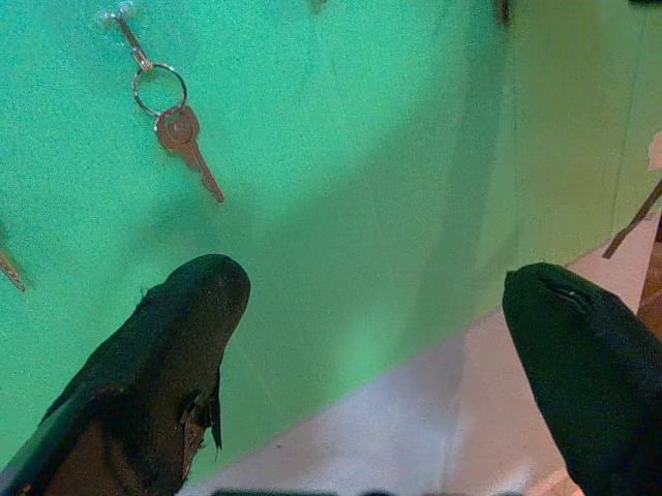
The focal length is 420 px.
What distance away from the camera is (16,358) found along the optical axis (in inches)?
8.17

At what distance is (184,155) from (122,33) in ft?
0.180

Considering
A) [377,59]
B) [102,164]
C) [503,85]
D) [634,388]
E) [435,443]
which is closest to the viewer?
[634,388]

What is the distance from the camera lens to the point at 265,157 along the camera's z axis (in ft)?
0.728

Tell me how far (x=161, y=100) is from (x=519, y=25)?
0.214 m

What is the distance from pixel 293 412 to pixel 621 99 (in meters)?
0.361

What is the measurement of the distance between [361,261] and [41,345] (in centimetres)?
18.9

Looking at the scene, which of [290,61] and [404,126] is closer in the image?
[290,61]

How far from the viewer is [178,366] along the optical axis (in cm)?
6.7

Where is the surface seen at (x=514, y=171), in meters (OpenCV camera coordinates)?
(0.134, -0.057, 0.314)

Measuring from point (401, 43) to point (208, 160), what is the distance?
0.121 meters

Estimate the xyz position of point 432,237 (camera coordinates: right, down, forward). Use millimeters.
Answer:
(73, -7, 314)

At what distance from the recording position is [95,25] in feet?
0.530

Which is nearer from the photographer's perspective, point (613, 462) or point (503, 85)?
point (613, 462)

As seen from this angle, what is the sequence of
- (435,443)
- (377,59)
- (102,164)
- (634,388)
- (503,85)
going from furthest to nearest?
(435,443) > (503,85) > (377,59) > (102,164) > (634,388)

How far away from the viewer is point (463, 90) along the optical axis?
0.847ft

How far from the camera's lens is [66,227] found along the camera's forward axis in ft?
0.627

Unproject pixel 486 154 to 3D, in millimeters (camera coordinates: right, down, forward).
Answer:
(106, -65, 293)

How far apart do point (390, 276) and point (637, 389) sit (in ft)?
0.823

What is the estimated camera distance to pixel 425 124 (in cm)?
25.9

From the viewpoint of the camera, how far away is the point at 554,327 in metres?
0.080

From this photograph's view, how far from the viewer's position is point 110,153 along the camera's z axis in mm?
185
